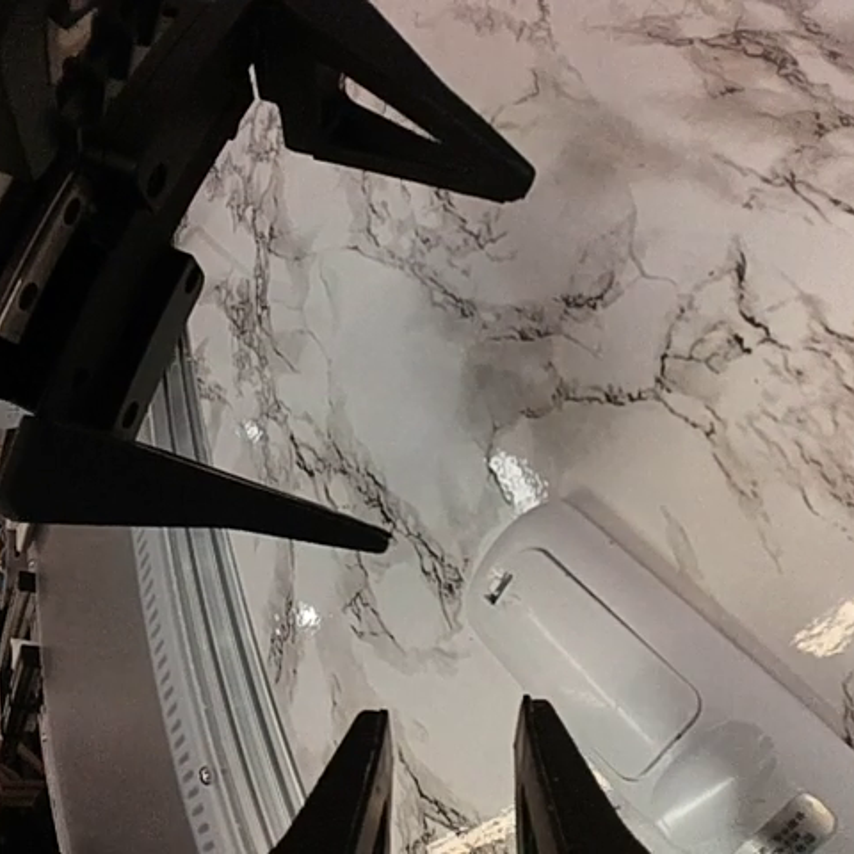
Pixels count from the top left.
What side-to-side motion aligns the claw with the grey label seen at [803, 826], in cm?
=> 6.9 centimetres to the right
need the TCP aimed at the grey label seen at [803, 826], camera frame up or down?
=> down
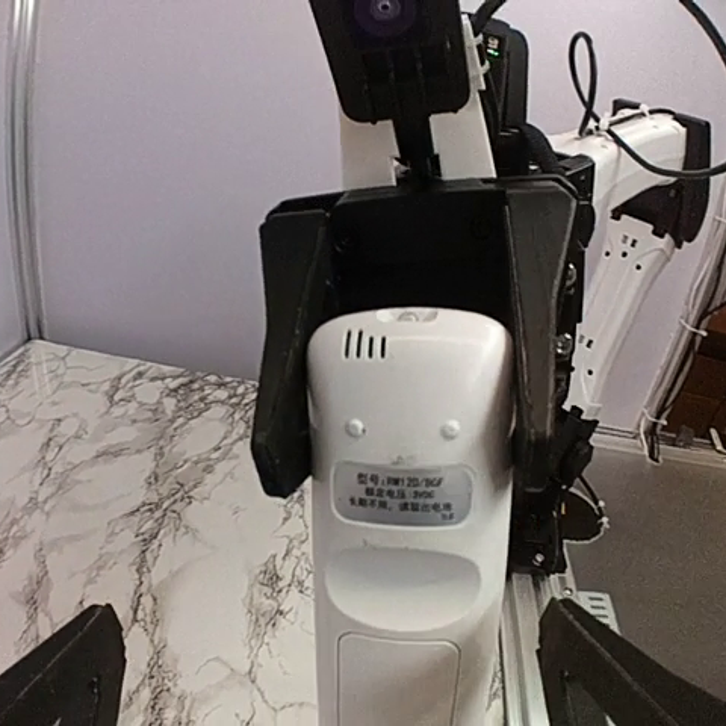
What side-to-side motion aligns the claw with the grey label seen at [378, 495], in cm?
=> 0.9 centimetres to the right
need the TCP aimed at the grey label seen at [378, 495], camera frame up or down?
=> up
